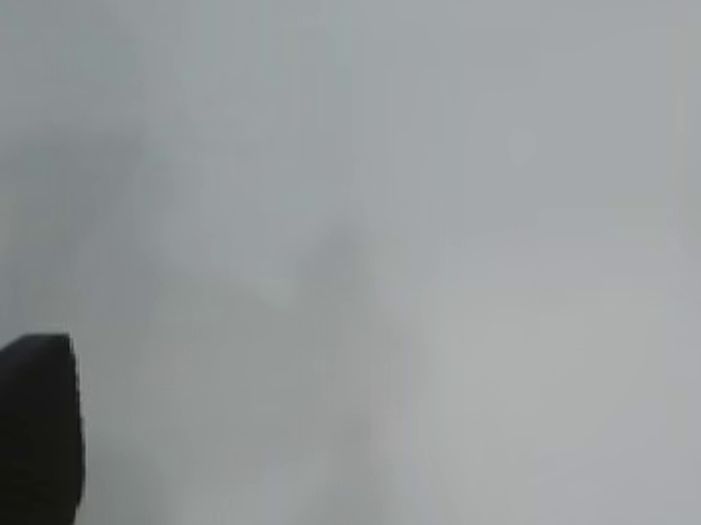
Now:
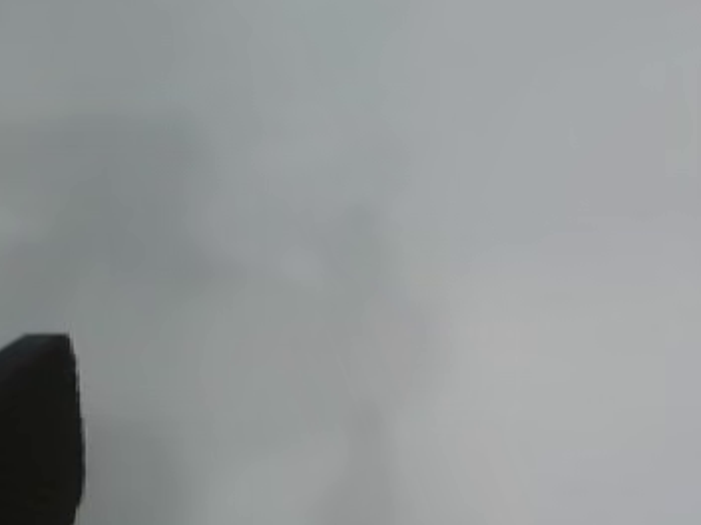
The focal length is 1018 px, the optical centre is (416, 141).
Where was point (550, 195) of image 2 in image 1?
[514, 194]
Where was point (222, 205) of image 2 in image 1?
[184, 219]
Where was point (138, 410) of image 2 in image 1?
[107, 430]
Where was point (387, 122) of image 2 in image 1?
[348, 128]
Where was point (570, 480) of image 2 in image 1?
[546, 477]
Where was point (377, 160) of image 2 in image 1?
[339, 166]
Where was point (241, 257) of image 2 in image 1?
[206, 270]
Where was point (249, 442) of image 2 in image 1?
[222, 457]
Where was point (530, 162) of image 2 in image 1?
[493, 162]
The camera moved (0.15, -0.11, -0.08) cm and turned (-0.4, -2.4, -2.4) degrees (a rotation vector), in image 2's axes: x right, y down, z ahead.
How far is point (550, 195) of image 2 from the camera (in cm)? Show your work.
Same point in image 1: (514, 194)
Lens distortion: small
Corrected for the turn = (514, 194) rotated by (0.4, 2.4, 2.4) degrees = (555, 192)
Disparity in x = 555 − 550 = 5 px, too small to triangulate
Estimated depth ≈ 41.0 cm
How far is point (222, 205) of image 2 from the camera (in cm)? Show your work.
Same point in image 1: (184, 219)
Lens distortion: small
Corrected for the turn = (184, 219) rotated by (0.4, 2.4, 2.4) degrees = (226, 202)
Disparity in x = 226 − 222 = 4 px, too small to triangulate
Estimated depth ≈ 41.5 cm
